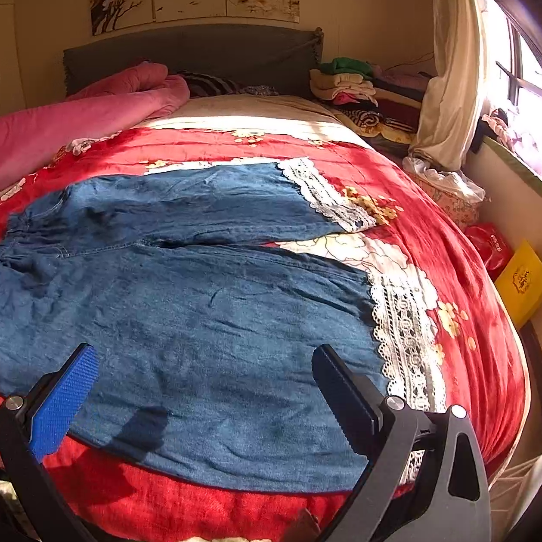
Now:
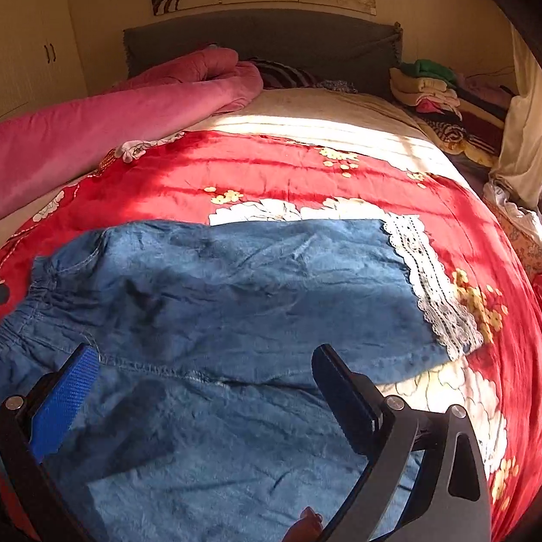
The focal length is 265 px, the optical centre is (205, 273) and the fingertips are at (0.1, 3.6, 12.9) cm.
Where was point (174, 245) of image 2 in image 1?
[120, 188]
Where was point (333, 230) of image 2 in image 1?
[235, 168]
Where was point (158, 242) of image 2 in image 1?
[107, 188]
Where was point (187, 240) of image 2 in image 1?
[129, 183]
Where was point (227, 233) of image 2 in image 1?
[157, 176]
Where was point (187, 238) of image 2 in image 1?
[129, 183]
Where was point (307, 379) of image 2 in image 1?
[219, 235]
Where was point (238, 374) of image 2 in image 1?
[170, 235]
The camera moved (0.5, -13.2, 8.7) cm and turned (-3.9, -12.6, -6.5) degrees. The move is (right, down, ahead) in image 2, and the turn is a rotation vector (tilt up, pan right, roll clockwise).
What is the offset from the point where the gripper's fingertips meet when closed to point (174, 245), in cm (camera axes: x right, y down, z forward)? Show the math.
Same point in image 1: (120, 188)
Lens distortion: too large to triangulate
Depth ~ 29.5 cm
Right of the camera = (x - centre x) * depth / focal length = (174 - 205) * 29.5 / 265 = -3.5 cm
Down from the camera = (y - centre y) * depth / focal length = (245 - 273) * 29.5 / 265 = -3.1 cm
From the fingertips = (right, down, depth) - fingertips = (-3.5, -3.1, 29.5) - (0.1, 3.6, 12.9) = (-3.6, -6.7, 16.6) cm
Between the fingers? no
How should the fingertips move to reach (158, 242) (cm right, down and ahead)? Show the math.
Same point in image 1: (107, 188)
Lens distortion: too large to triangulate
Depth ~ 29.8 cm
Right of the camera = (x - centre x) * depth / focal length = (158 - 205) * 29.8 / 265 = -5.3 cm
Down from the camera = (y - centre y) * depth / focal length = (242 - 273) * 29.8 / 265 = -3.5 cm
From the fingertips = (right, down, depth) - fingertips = (-5.3, -3.5, 29.8) - (0.1, 3.6, 12.9) = (-5.4, -7.1, 16.9) cm
Between the fingers? no
